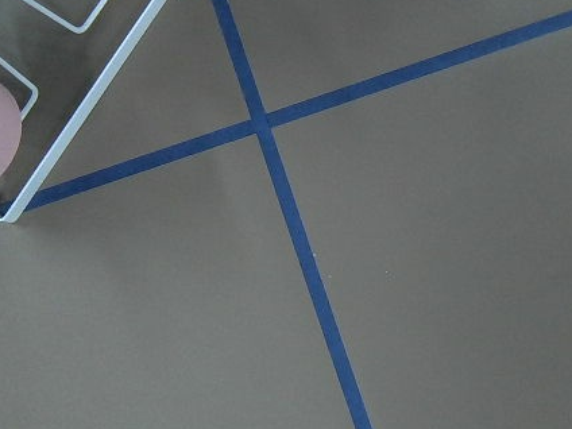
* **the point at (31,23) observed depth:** 0.420 m
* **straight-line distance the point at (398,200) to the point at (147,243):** 0.161 m
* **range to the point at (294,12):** 0.410 m
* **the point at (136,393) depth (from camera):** 0.393 m
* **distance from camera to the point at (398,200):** 0.393 m
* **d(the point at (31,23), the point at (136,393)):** 0.246 m
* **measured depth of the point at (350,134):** 0.399 m
